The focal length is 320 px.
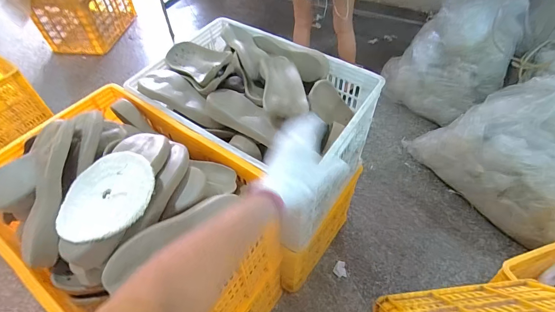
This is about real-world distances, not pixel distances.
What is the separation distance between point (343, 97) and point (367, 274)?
0.80 meters

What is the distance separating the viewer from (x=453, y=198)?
1631 mm

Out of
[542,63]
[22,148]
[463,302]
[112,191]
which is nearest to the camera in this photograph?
[112,191]

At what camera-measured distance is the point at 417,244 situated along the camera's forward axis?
1.50m

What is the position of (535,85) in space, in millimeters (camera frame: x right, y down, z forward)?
(1100, -301, 1369)

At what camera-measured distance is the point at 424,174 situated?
1.74m

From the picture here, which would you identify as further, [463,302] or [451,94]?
[451,94]

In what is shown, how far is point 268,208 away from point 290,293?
3.439ft

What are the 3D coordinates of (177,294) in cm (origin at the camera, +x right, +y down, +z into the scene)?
(-9.9, 13.7, 31.8)

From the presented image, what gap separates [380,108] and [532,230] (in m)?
1.09

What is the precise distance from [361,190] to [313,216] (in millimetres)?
803

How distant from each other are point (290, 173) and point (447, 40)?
1731mm

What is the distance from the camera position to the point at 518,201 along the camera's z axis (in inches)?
52.80

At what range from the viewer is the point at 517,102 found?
4.584ft

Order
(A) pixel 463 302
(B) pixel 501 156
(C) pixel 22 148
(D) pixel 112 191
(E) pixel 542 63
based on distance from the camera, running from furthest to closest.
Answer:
(E) pixel 542 63 → (B) pixel 501 156 → (C) pixel 22 148 → (A) pixel 463 302 → (D) pixel 112 191

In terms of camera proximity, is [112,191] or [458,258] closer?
[112,191]

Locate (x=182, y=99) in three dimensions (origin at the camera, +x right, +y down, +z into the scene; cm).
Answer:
(-28.2, -16.7, 95.4)

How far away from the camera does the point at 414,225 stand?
1.56 meters

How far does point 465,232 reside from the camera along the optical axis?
153.4 centimetres

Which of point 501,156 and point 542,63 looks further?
point 542,63

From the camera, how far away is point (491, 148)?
4.637 ft

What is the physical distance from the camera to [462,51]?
171.5 cm

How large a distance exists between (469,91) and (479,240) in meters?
0.80
